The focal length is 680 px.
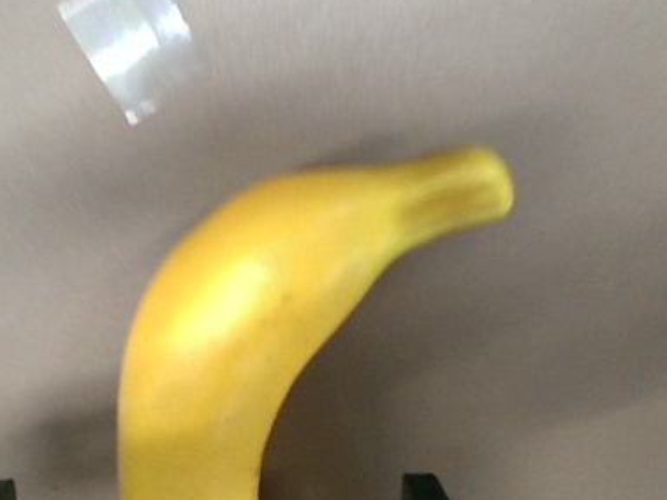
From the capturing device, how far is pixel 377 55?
15.7cm

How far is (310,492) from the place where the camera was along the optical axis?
0.184 m

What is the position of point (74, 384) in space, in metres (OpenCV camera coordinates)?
(-0.067, 0.035, 0.170)

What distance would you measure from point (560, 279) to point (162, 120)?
10.4 centimetres

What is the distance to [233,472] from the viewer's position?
14.1 centimetres

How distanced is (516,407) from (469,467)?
2.1 centimetres

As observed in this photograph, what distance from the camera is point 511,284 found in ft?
0.571

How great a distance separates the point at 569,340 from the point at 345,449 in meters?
0.063

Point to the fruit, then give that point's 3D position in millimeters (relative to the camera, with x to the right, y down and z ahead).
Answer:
(217, 423), at (-24, 35, 137)

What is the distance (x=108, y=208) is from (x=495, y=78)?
96 millimetres

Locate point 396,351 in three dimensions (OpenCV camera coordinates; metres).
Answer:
(0.015, 0.025, 0.176)

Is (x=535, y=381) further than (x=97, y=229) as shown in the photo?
Yes

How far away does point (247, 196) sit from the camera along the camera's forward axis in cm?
14.7

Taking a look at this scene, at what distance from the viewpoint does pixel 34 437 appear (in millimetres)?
173

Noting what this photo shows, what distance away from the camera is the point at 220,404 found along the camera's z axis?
0.136 m

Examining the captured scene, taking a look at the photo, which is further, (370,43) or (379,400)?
(379,400)

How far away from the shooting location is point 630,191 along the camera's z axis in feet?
0.560
